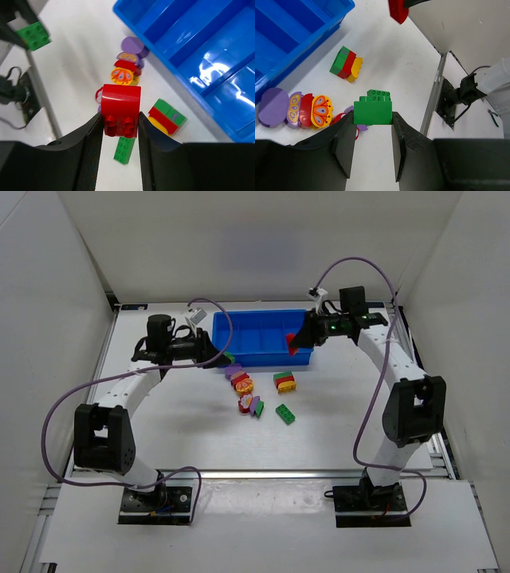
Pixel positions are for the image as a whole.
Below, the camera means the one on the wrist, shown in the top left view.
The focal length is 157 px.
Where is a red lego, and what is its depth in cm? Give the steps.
Pixel: (120, 104)
Opposite edges: (100, 109), (139, 112)
Size in the image = sqrt((139 - 100)^2 + (112 - 109)^2) = 39 px
Real size: about 3.2 cm
Distance from the camera = focal length * real size / size in the image = 157 * 3.2 / 39 = 12.9 cm
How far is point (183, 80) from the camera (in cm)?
24.1
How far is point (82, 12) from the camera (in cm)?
51.5
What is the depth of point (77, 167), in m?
0.069
